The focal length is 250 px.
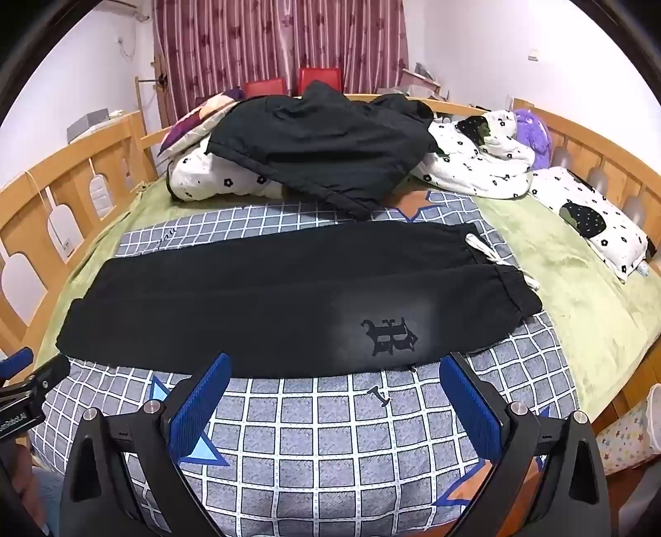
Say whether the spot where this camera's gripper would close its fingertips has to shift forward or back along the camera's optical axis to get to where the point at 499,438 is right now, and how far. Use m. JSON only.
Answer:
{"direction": "back", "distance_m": 0.074}

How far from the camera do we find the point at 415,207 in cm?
58.4

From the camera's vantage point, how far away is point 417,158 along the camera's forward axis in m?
0.564

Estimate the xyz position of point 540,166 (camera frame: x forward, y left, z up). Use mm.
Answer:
(791, -939, 525)

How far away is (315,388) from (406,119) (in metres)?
0.732

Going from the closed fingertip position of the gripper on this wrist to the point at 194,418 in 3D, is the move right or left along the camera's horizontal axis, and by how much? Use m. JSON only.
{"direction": "left", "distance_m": 0.051}

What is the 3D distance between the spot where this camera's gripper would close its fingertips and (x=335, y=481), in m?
0.182

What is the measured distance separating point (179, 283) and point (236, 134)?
383 mm

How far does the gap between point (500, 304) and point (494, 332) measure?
52mm

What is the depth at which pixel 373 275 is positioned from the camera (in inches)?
16.50

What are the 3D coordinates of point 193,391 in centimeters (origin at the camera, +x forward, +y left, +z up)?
(7.6, 5.1, -4.0)

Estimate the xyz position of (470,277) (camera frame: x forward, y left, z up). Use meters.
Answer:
(0.365, -0.215, 0.006)

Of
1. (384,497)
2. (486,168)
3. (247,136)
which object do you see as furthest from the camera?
(486,168)

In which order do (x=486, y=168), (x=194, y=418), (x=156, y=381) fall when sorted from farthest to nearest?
(x=486, y=168), (x=156, y=381), (x=194, y=418)

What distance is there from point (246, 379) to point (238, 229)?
1.224 ft

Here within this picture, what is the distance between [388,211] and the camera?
1.922ft

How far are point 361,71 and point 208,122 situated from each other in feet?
6.490

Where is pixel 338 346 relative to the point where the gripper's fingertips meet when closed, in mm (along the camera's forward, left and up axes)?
(184, -3, -45)

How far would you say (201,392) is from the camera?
7.9cm

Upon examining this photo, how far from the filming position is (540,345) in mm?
289

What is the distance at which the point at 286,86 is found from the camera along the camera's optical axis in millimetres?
1717

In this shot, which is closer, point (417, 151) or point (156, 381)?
point (156, 381)

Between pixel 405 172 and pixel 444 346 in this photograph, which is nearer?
pixel 444 346

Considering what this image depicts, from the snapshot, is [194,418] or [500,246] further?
[500,246]

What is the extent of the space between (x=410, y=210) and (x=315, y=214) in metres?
0.230

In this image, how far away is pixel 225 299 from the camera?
372mm

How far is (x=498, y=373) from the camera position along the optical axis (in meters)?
0.279
